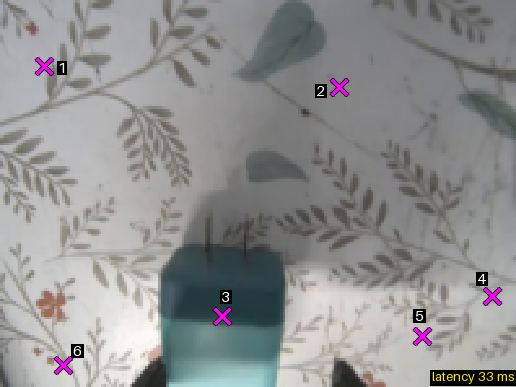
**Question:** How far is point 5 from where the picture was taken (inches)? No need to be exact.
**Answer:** 5

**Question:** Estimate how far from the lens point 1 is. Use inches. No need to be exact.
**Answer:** 4

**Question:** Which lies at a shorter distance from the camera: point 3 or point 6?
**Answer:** point 3

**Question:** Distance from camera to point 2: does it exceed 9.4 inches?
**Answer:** No.

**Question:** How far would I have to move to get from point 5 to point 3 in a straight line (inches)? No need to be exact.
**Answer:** 3

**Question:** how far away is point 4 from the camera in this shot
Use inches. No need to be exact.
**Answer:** 5

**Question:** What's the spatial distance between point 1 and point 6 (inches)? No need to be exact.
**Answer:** 5

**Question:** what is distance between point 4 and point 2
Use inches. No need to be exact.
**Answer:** 4

